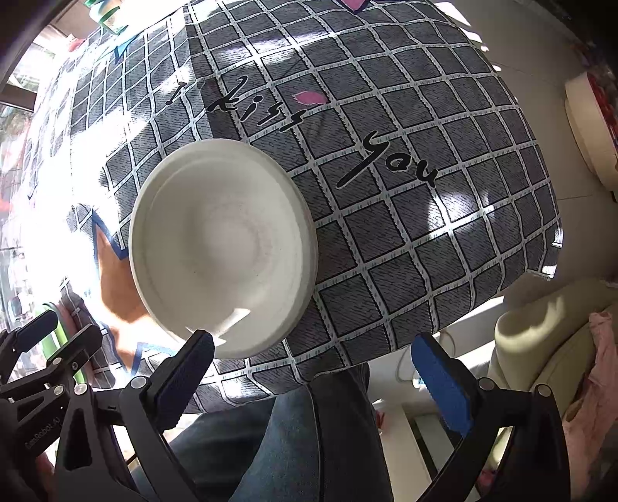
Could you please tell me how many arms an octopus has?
Eight arms
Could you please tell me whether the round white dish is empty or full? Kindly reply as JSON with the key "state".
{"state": "empty"}
If I'm looking through this camera, how far away is the spot at pixel 237,225?
160mm
Find the distance between the grey checked tablecloth at 406,232 and the camera.
169mm
How far from the camera would you say the round white ceramic bowl at 224,251 is?
165mm
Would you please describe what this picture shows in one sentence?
A black gripper with blue pads reaches over a table where a white bowl sits on a dark grey checked cloth with lettering, with someone's trousered legs visible below.
How far from the camera would you say the spot at pixel 430,329 is?
175mm
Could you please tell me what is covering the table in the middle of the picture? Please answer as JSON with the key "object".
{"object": "tablecloth"}
